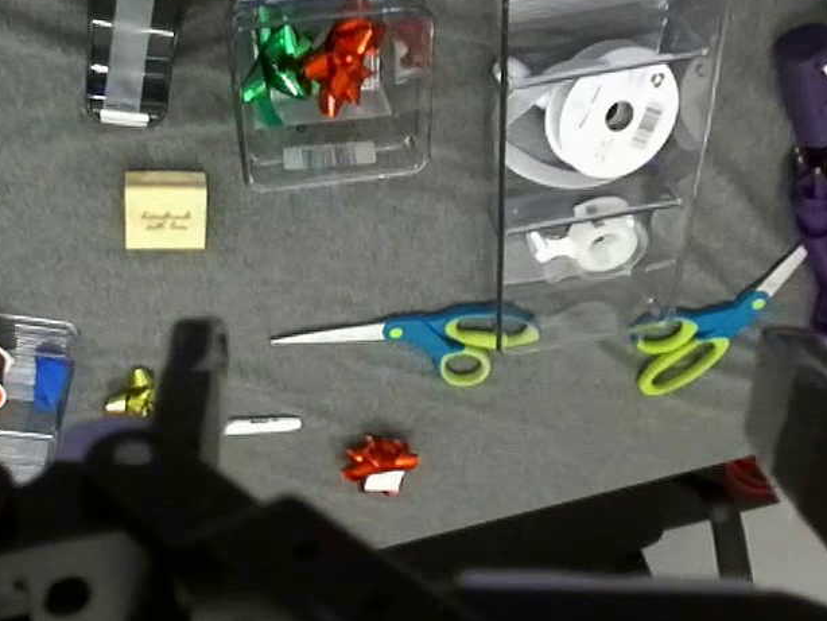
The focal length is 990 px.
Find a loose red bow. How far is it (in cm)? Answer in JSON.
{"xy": [380, 462], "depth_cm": 83.9}
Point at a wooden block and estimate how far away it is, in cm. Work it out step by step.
Pixel: (164, 210)
Endpoints: (123, 210), (208, 210)
Apparent size = 208 - 123 = 85 px
Actual size: about 5.4 cm
Depth = focal length * actual size / apparent size = 990 * 5.4 / 85 = 62.9 cm
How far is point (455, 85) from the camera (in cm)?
62.3
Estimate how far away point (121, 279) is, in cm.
69.5
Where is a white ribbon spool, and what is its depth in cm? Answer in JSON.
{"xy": [617, 113], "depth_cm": 63.0}
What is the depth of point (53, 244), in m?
0.669
